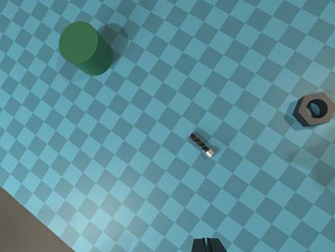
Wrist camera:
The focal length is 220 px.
What's the remaining forward stroke to the cylinder? Measure in cm. Answer: About 13.3 centimeters along the axis.
Along the gripper's axis, how far is the bolt ahead of the jaws? Measure in cm. Answer: 11.3 centimeters more.
The gripper should point straight at the nut at [322, 105]. How far must it move in each in-plane direction? Measure in cm. Answer: Go 11.2 centimeters to the right and 5.1 centimeters up.
Relative to my fingertips, how far to the side is the cylinder? Measure in cm. Answer: 9.8 centimeters to the left, approximately.
What distance separates the nut at [322, 105] from the camera? Measure in cm. Answer: I'd say 18.7 centimeters.
Vertically, in the gripper's view, how far is the cylinder from the jaws' center line? Measure in cm. Answer: Just 9.9 centimeters up.
